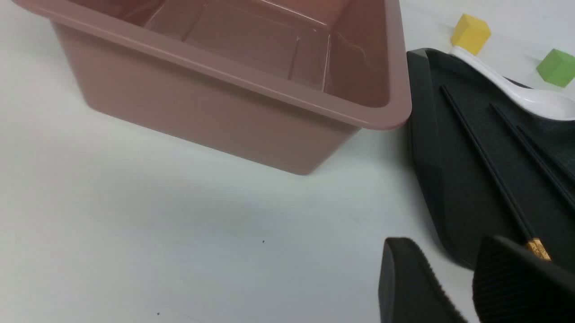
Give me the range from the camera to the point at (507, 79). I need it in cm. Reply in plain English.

The z-distance from the camera to the point at (507, 79) is 48 cm.

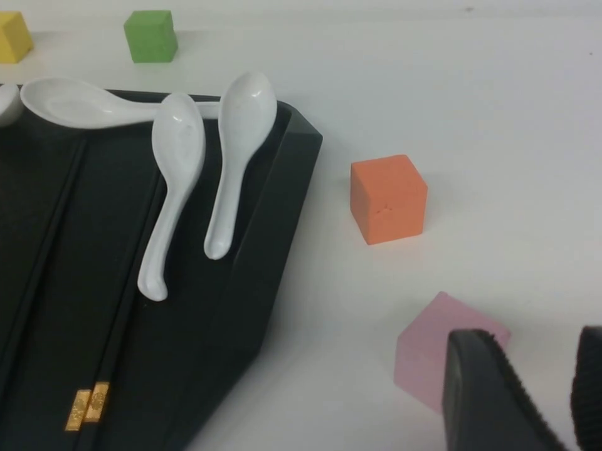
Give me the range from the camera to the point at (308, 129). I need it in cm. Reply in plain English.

The z-distance from the camera to the point at (308, 129) is 38 cm.

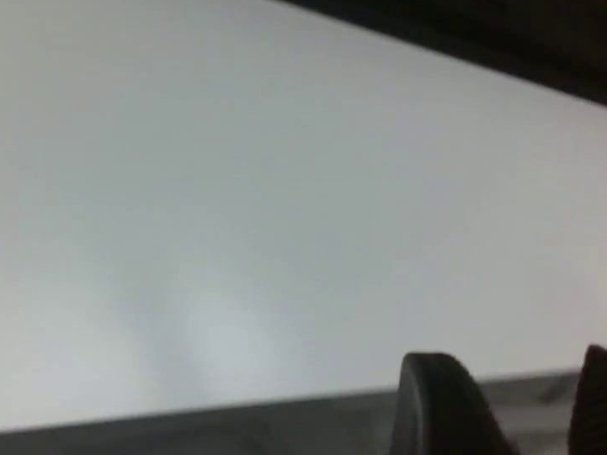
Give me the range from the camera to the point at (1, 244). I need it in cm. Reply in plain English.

The z-distance from the camera to the point at (1, 244) is 23 cm.

